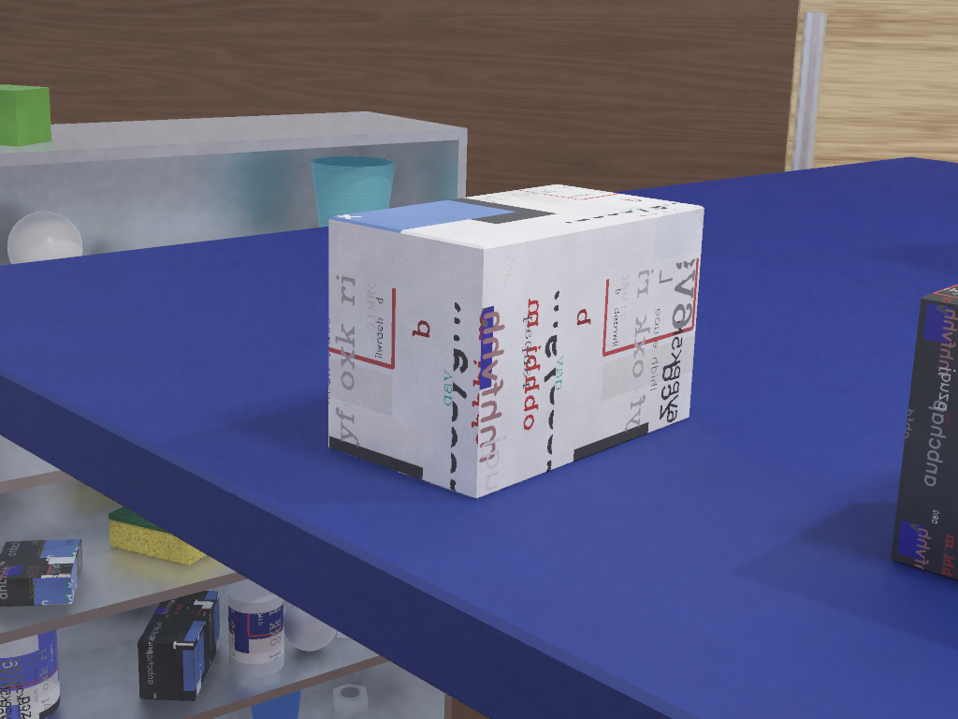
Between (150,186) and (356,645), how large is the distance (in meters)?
0.53

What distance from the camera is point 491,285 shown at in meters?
0.42

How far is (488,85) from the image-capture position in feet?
9.37

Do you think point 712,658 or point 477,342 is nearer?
point 712,658

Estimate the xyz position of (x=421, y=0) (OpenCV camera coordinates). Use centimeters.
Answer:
(-11.6, -72.5, 282.7)

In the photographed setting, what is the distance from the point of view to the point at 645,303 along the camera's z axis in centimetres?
48.4

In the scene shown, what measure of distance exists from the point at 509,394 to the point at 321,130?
3.145 ft

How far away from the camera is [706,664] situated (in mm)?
335

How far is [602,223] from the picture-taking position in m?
0.46

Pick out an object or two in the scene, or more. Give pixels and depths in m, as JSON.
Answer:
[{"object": "box", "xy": [509, 331], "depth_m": 0.430}]

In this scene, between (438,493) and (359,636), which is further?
(438,493)

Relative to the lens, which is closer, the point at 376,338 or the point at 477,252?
the point at 477,252

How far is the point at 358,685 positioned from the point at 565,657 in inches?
54.33

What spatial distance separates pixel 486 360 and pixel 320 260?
37.5 centimetres

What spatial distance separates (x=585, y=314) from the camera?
45.8 cm

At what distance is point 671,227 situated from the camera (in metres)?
0.49

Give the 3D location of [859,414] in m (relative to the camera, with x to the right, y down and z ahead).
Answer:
(0.145, 0.021, 0.534)

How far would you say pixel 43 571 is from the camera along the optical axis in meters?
1.28
